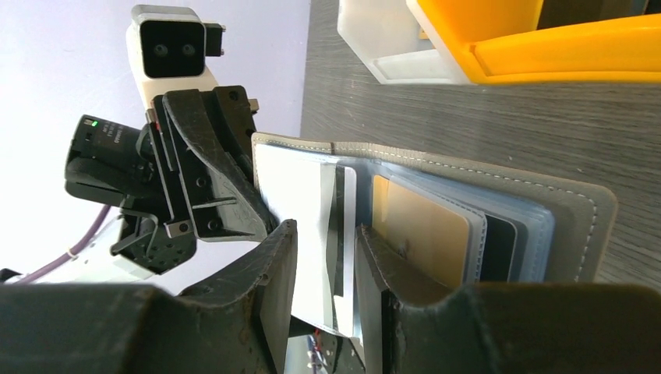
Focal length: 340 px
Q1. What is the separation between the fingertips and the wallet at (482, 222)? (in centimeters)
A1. 7.3 centimeters.

